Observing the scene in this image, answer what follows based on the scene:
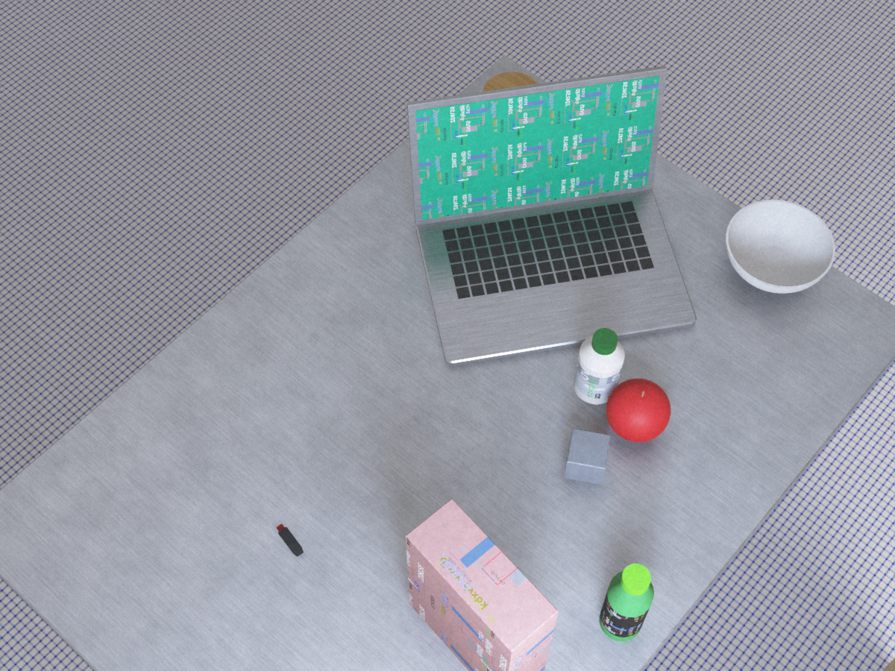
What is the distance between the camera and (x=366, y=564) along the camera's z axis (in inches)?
58.56

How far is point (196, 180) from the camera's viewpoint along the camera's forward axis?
2954mm

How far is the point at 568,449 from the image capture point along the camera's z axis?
154.3 cm

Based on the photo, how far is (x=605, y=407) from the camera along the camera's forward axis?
1.559 m

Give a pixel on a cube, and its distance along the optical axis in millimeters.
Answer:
(587, 456), 1510 millimeters

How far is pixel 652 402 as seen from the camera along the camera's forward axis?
152.1cm

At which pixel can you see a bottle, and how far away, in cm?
(626,603), 135.3 cm

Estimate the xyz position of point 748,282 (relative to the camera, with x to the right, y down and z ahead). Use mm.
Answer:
(389, -69, 1657)

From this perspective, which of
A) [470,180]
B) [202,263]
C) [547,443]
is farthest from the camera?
[202,263]

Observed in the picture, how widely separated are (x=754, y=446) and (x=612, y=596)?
12.58 inches

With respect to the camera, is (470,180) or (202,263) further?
(202,263)

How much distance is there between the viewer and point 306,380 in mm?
1613

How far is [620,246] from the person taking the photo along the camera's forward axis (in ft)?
5.602

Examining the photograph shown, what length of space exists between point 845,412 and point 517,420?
16.09 inches

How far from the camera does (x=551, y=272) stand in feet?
5.533

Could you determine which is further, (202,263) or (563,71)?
(563,71)

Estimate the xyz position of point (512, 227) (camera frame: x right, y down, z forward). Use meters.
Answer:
(0.087, -0.145, 1.723)

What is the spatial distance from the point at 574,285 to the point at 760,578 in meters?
1.045

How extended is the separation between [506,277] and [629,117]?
260 millimetres
